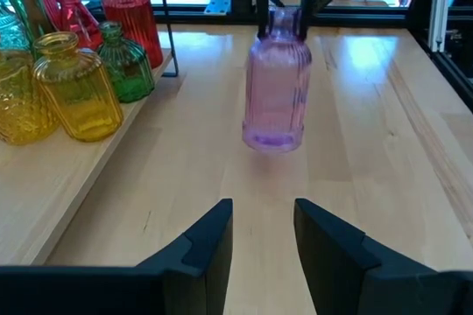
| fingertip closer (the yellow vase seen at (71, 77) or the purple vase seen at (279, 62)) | the purple vase |
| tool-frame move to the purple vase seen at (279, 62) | right: 2.6 cm; up: 5.2 cm; forward: 15.6 cm |
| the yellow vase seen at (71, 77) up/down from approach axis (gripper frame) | up: 4.0 cm |
